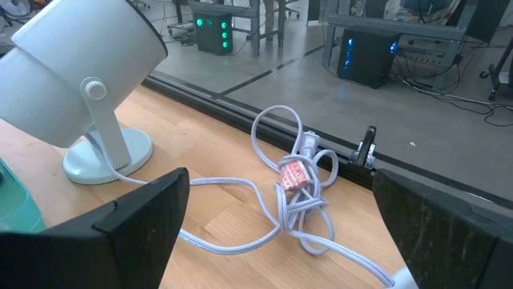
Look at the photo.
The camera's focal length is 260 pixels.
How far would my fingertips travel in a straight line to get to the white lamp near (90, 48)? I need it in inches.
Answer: 9.2 inches
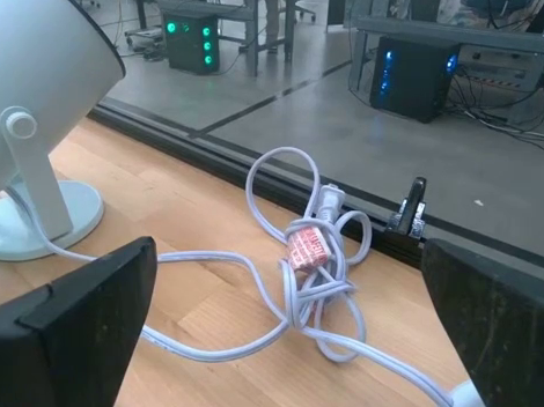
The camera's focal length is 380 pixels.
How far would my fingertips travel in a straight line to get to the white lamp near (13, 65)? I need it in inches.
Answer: 9.2 inches
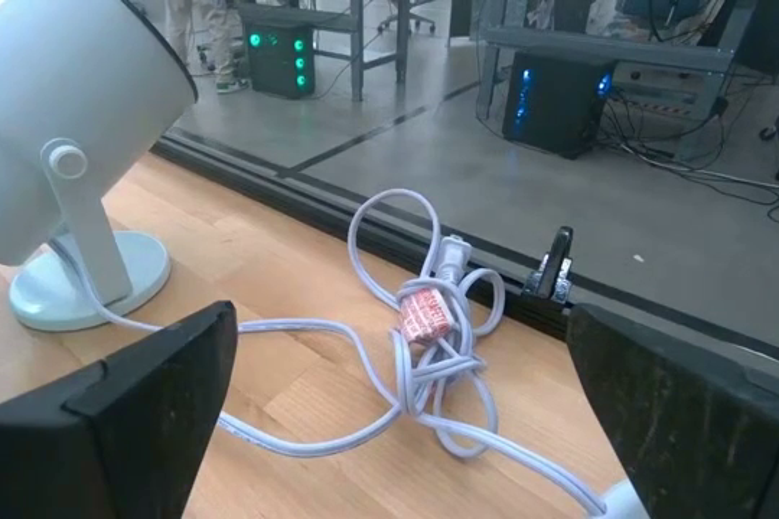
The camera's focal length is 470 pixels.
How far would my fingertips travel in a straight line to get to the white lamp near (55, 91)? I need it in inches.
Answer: 9.2 inches
